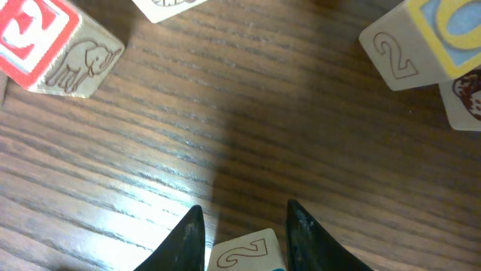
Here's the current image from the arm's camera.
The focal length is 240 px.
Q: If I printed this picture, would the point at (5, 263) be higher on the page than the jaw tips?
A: No.
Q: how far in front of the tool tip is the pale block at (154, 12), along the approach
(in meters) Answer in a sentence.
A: The forward distance from the fingertips along the tool axis to the pale block at (154, 12) is 0.036 m.
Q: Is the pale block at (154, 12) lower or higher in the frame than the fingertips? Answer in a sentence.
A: In the frame, the pale block at (154, 12) appears higher than the fingertips.
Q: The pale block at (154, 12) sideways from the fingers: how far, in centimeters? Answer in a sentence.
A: Lining my fingers up with the pale block at (154, 12) takes a sideways move of 3.3 cm left.
